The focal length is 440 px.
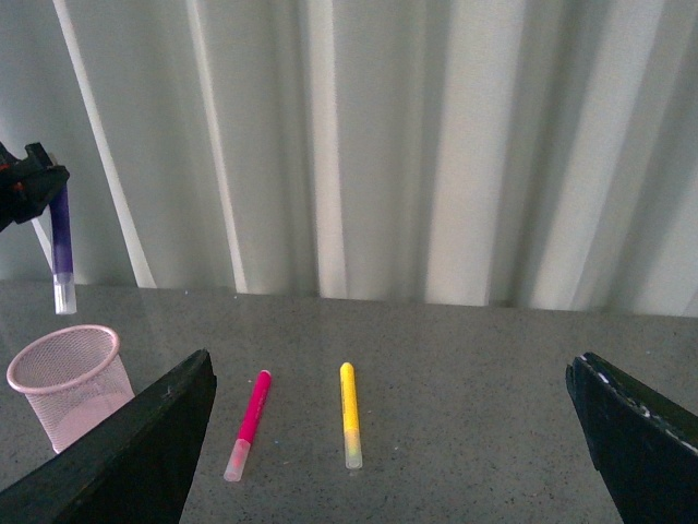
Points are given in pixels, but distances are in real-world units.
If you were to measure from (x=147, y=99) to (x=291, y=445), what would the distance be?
0.462m

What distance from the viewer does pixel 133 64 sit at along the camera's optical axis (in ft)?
1.737

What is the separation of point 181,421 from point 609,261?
68.2cm

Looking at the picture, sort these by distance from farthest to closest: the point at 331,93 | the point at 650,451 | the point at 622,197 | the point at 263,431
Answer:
1. the point at 622,197
2. the point at 331,93
3. the point at 263,431
4. the point at 650,451

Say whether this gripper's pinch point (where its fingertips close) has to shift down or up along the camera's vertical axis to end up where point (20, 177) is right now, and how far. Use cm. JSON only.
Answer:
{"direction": "up", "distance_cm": 8.8}

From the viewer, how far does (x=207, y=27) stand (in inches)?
18.81

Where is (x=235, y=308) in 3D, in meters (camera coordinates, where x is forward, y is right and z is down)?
(0.636, -0.167, 0.060)

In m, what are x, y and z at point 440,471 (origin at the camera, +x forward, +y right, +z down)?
(0.397, 0.083, 0.187)

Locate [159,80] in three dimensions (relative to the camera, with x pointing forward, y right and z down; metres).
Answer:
(0.561, -0.247, -0.244)

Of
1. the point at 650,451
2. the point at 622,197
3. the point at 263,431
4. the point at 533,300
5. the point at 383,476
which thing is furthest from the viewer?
the point at 533,300

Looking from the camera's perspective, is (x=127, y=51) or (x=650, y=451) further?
(x=127, y=51)

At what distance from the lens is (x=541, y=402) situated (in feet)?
1.539

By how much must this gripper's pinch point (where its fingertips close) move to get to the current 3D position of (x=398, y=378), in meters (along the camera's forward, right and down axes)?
(0.402, 0.049, 0.106)

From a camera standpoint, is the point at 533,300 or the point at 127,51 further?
the point at 533,300

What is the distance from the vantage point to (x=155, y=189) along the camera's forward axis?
614mm

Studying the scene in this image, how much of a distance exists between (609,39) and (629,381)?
0.507 meters

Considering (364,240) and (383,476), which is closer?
(383,476)

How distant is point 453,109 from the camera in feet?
1.681

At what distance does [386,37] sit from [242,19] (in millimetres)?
166

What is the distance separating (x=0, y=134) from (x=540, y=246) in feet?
2.423

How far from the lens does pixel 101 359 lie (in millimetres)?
420

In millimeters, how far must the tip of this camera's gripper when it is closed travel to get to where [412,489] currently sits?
333

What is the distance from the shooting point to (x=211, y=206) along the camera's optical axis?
66.1 cm

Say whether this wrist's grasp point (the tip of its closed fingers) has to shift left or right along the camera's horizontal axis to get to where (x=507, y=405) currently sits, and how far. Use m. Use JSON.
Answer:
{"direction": "right", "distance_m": 0.162}

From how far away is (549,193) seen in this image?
576 mm

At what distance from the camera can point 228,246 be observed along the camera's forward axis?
2.212 feet

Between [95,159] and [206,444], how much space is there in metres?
0.445
